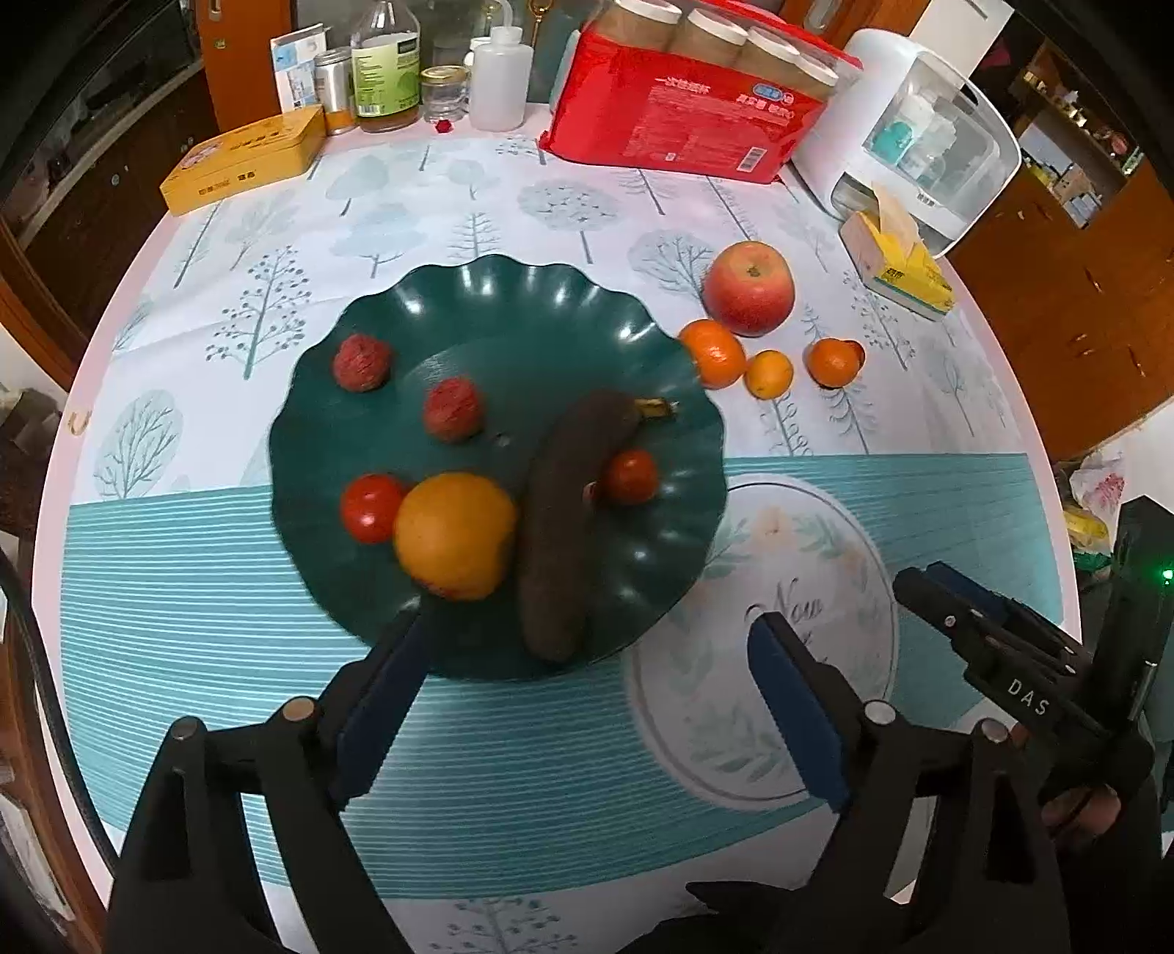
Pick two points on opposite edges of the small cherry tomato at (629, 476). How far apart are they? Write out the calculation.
True size ≈ 2.7 cm
Edge pixels: (625, 450), (634, 504)
Size in the image = √((634 - 625)² + (504 - 450)²) = 55 px
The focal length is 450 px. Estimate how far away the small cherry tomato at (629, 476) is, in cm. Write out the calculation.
Depth = focal length × true size / size in the image = 450 × 2.7 / 55 = 22.1 cm
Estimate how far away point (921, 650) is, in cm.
25.2
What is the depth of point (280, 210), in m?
0.28
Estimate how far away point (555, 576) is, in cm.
18.6
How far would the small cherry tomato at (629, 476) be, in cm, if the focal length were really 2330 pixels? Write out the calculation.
Depth = focal length × true size / size in the image = 2330 × 2.7 / 55 = 114.4 cm
